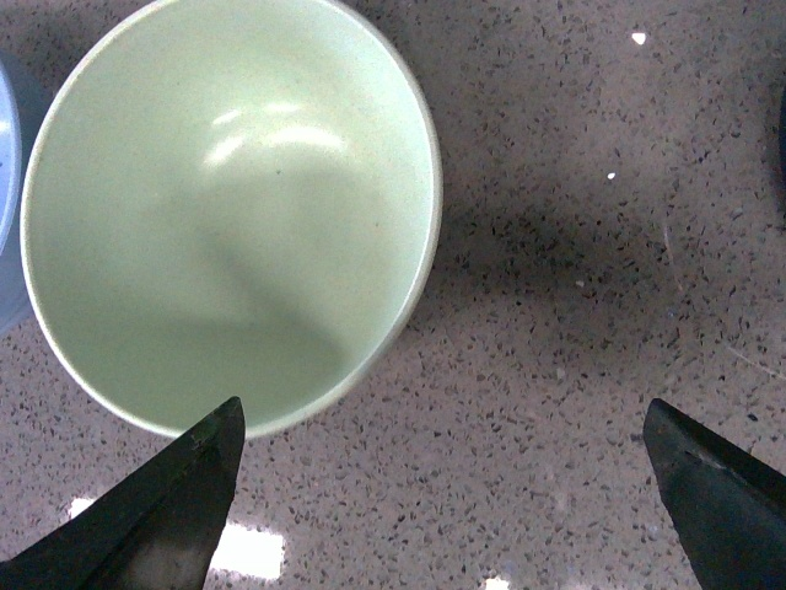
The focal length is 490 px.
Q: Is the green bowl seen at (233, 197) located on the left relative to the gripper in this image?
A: yes
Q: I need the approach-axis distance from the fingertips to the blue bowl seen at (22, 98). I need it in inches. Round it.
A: approximately 4 in
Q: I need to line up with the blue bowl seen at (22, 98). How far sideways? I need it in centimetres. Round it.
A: left by 13 cm
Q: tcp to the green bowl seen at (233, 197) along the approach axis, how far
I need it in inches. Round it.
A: approximately 5 in
